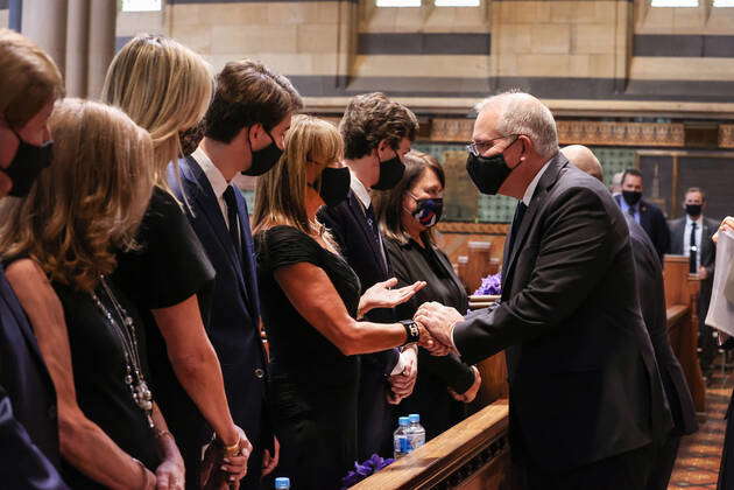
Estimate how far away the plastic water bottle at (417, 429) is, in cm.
364.8
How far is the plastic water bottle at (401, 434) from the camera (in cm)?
362.5
